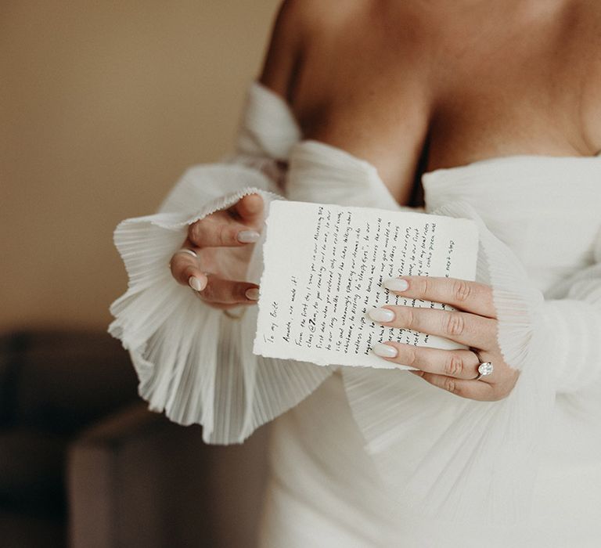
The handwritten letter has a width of 0.131 metres.
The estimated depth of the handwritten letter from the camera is 0.778 metres.
